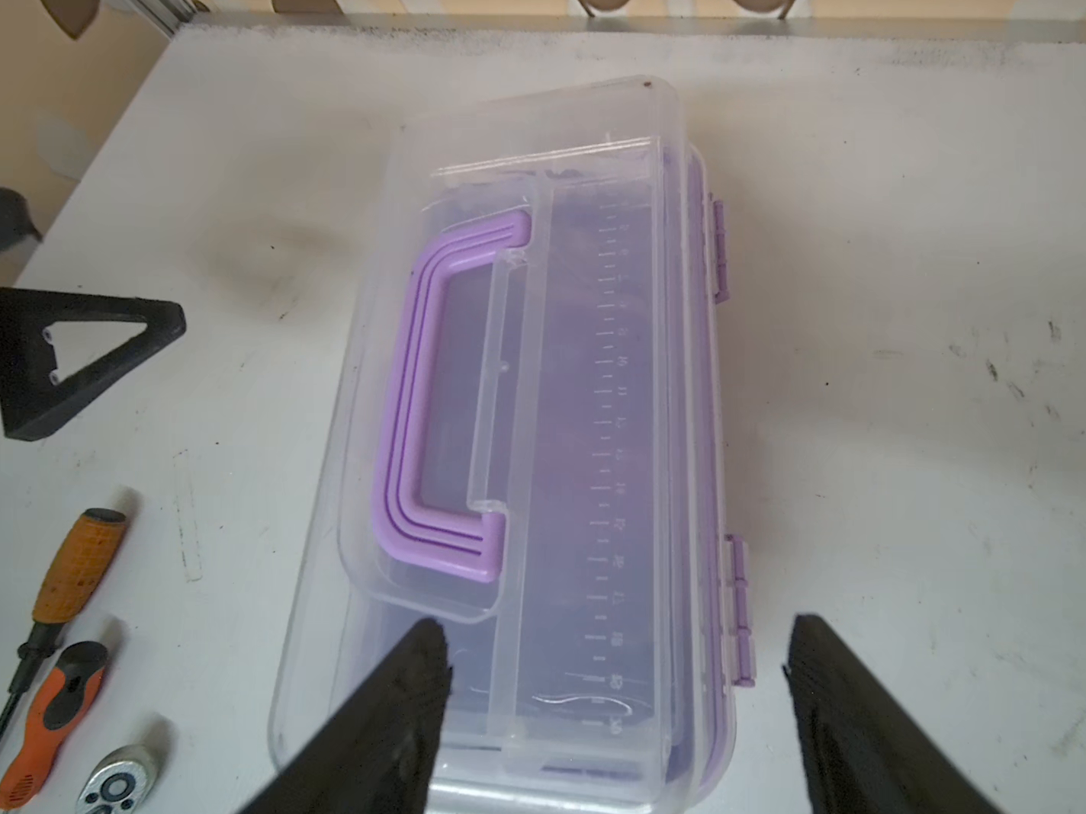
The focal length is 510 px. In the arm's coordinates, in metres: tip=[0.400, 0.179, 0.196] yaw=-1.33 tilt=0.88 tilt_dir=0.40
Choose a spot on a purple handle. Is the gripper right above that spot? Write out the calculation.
Purple handle: pixel (421, 399)
Spot straight below the gripper: (651, 625)
Error right in the image ~ -0.086 m
Error up in the image ~ 0.072 m
Image right, in the arm's axes = (cos(yaw), sin(yaw)) = (cos(-1.33), sin(-1.33)) = (0.238, -0.971)
Image up, in the arm's axes = (-sin(yaw), cos(yaw)) = (0.971, 0.238)
Move = error right * image right + error up * image up = -0.086 * (0.238, -0.971) + 0.072 * (0.971, 0.238) = (0.049, 0.101) m
New position = tip + move = (0.400, 0.179) + (0.049, 0.101) = (0.449, 0.280) m
Distance to move = sqrt(0.049**2 + 0.101**2) = 0.112 m
Lined up (within 0.02 m)? 0.112 >= 0.02, so no
